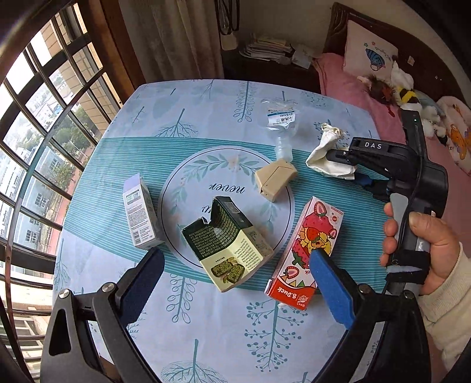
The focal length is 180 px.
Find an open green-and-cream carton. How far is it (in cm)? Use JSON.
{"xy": [227, 247], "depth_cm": 21.8}
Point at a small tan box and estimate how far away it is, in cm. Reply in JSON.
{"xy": [275, 178], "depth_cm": 24.6}
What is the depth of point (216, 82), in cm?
38.2
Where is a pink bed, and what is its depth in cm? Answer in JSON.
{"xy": [368, 100], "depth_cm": 56.8}
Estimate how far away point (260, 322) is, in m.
0.196
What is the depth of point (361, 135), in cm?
31.2
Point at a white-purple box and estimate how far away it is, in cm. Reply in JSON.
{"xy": [140, 212], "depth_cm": 22.1}
